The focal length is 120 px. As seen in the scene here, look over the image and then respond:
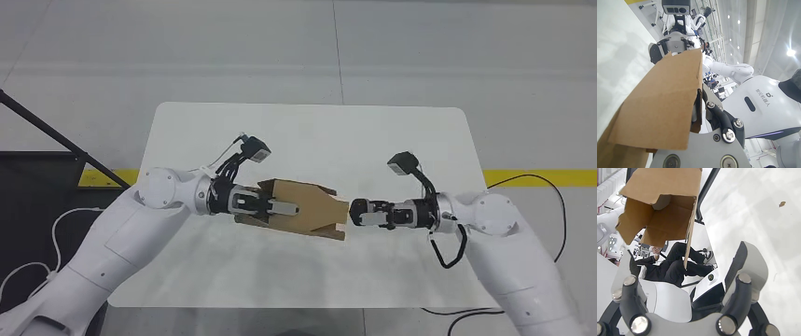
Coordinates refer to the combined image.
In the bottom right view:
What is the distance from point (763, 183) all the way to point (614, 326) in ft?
1.291

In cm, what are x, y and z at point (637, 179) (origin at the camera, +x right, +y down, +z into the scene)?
(-7.3, -8.4, 12.3)

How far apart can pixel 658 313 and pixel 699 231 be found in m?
1.553

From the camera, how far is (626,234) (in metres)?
0.136

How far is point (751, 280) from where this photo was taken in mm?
85

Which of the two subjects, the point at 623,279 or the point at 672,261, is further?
the point at 672,261

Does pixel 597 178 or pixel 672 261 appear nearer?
pixel 672 261

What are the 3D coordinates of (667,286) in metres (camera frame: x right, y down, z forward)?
(-0.141, 0.157, 0.512)

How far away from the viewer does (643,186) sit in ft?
0.398

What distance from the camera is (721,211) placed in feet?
1.483

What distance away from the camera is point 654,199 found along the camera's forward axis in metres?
0.116

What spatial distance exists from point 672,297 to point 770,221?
1.428ft

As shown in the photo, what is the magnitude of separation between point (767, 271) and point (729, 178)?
0.473 meters

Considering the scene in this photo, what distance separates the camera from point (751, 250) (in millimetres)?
92

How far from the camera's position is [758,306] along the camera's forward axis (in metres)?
0.087

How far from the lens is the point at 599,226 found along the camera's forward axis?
435 millimetres

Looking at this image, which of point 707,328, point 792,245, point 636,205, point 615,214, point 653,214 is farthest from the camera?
point 615,214
